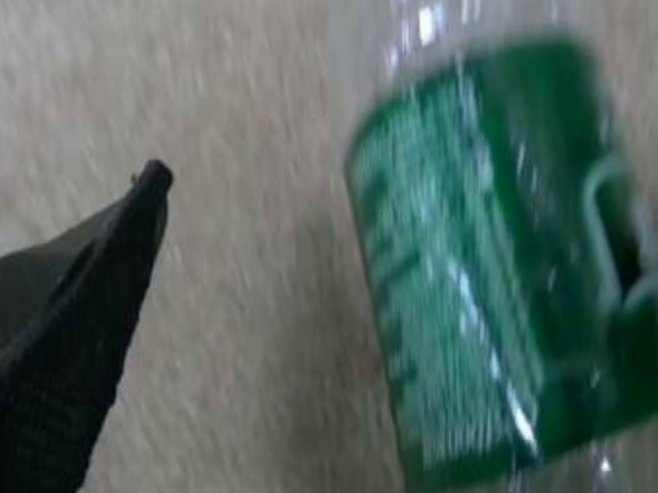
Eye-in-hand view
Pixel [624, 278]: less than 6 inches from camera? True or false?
true

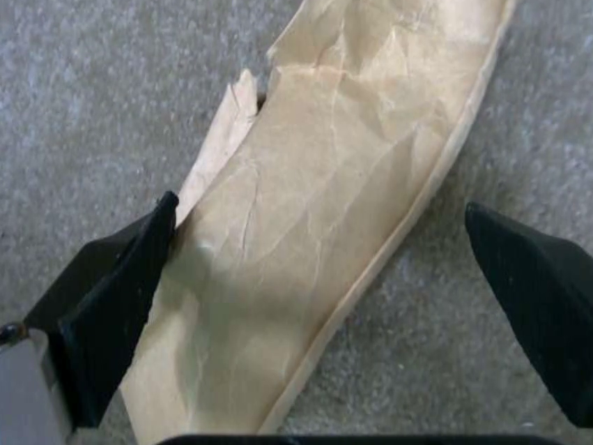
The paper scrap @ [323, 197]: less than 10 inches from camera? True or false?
true

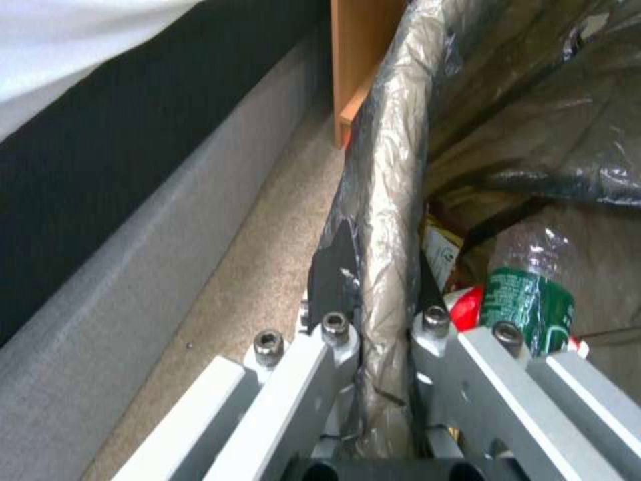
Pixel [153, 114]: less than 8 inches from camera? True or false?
false

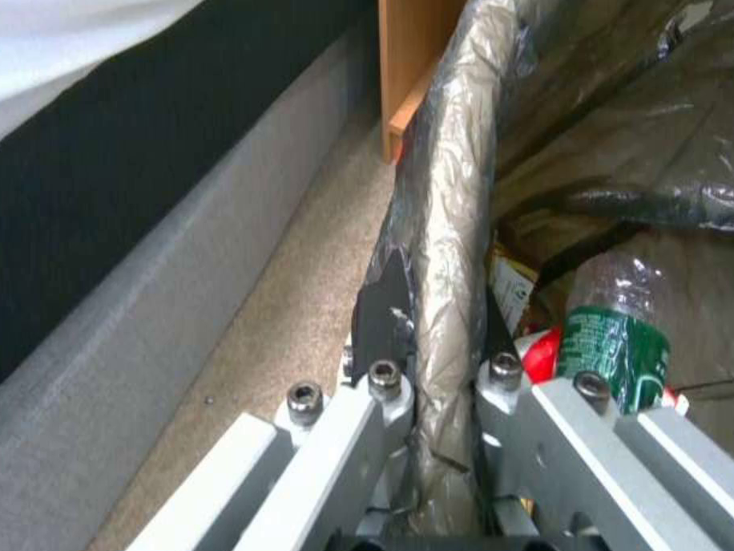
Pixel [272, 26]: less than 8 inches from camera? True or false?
false

